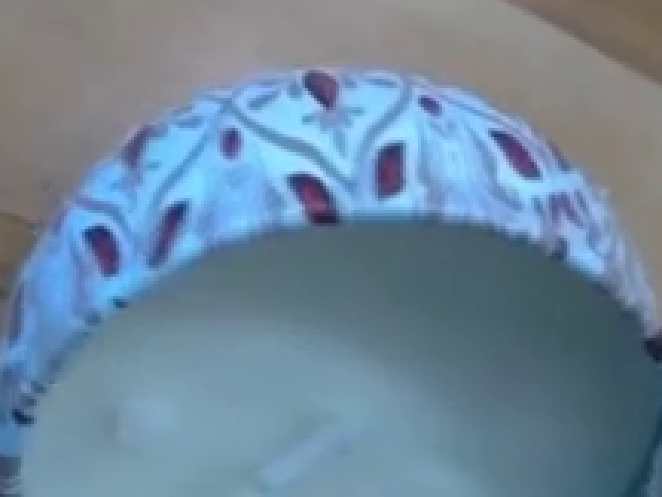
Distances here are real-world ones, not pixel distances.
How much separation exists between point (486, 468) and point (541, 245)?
0.031m

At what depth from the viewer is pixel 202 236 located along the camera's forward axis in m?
0.077

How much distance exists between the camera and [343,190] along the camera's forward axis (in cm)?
7.7

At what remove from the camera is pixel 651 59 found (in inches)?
4.47

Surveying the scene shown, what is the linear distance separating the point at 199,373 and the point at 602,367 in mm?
38

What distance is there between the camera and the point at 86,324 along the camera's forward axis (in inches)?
3.09

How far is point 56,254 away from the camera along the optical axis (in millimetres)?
87

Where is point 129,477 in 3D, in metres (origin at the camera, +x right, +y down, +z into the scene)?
(-0.020, 0.022, 0.096)

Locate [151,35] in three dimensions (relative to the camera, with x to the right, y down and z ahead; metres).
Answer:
(-0.019, -0.023, 0.106)

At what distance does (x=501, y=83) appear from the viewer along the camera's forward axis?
0.113 metres

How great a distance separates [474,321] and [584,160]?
0.118ft

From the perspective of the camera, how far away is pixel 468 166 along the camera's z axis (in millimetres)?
82

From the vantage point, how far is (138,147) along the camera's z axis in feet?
0.295

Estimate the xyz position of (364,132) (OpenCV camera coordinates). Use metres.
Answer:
(0.003, -0.010, 0.082)

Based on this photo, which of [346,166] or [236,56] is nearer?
[346,166]

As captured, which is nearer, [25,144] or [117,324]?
[117,324]

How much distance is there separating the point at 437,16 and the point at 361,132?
3.2cm

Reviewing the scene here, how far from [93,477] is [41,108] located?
0.041 m

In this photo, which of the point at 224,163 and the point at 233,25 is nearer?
the point at 224,163

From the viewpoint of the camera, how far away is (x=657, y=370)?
9.0cm

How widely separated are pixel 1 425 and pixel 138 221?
0.022m
